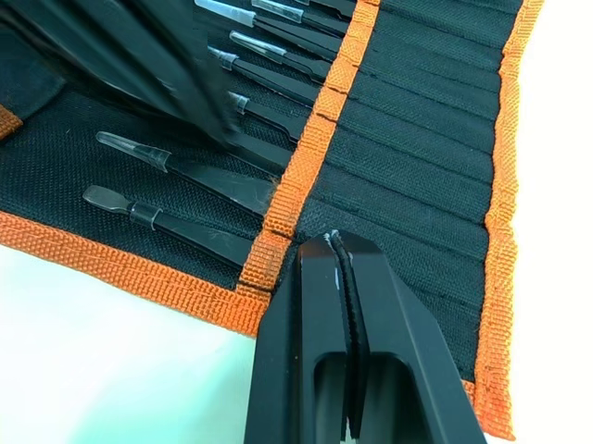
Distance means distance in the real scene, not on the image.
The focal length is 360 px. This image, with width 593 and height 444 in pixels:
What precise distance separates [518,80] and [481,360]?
0.11 m

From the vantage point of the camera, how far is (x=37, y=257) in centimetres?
9.6

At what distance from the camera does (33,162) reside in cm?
10.8

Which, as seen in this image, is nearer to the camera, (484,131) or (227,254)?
(227,254)

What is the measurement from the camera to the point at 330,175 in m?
0.11

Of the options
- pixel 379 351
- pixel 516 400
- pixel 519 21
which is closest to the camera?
pixel 379 351

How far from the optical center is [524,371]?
0.09 m

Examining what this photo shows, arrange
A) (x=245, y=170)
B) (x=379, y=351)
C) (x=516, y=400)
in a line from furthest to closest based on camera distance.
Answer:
1. (x=245, y=170)
2. (x=516, y=400)
3. (x=379, y=351)

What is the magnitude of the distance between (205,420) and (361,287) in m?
0.05

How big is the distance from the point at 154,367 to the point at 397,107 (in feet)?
0.37

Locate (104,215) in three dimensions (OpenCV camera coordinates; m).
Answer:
(-0.056, -0.001, 0.103)

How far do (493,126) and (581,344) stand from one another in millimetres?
74

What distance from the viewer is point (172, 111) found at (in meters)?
0.10

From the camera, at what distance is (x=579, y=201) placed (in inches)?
4.62

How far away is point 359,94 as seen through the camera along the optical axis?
129 mm

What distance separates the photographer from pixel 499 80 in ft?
0.45

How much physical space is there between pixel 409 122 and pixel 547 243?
0.06m

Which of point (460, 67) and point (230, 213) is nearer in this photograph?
point (230, 213)

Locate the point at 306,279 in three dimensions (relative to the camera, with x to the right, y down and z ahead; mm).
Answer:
(2, 12, 68)

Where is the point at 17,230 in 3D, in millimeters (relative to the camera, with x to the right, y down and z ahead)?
(-78, 3, 98)

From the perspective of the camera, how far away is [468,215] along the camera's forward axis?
0.11 m

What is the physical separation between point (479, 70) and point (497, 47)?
1.6 cm
